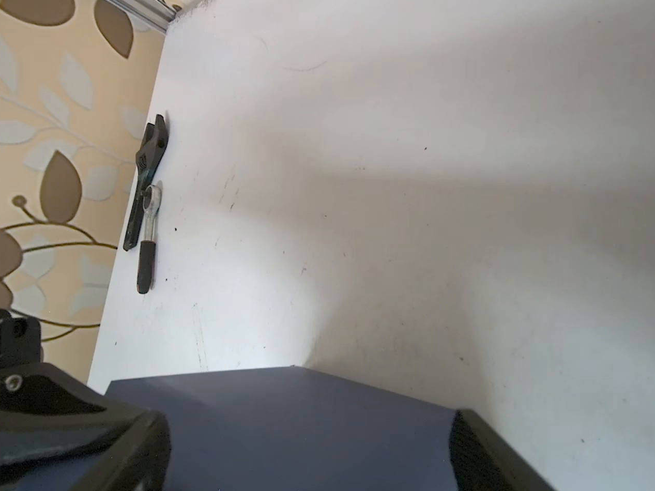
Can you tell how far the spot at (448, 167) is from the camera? 21.2 centimetres, roughly.
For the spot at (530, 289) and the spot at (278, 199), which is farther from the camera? Farther: the spot at (278, 199)
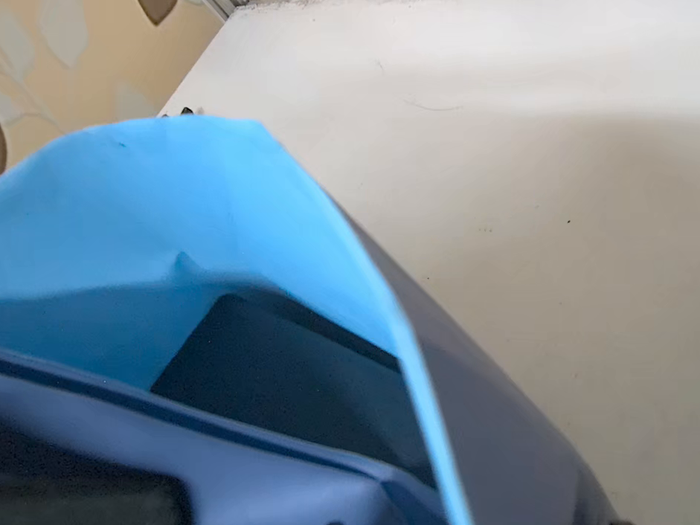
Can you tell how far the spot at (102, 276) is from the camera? 15.6 centimetres, roughly.
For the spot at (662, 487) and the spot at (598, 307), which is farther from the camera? Farther: the spot at (598, 307)
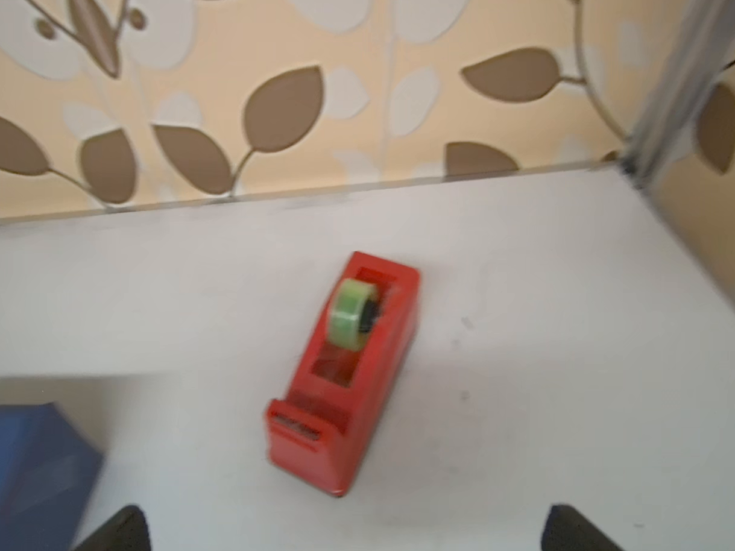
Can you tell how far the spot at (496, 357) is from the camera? 33.3 centimetres, roughly.
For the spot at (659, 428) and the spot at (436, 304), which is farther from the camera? Farther: the spot at (436, 304)
